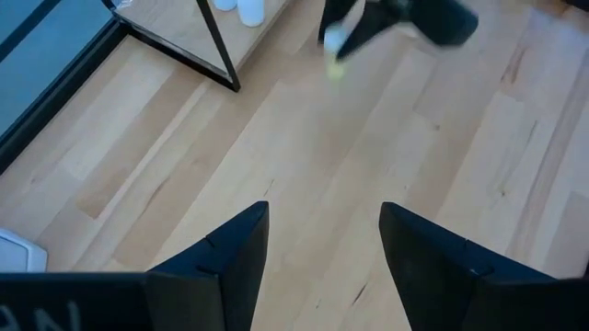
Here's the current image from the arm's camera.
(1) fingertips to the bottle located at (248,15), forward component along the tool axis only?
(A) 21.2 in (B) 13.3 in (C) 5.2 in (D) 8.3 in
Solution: B
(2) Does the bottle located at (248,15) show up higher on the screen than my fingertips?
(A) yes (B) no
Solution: A
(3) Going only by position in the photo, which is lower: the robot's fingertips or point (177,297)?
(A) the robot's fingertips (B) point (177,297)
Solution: B
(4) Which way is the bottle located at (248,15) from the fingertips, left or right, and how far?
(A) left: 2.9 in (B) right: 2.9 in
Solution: A
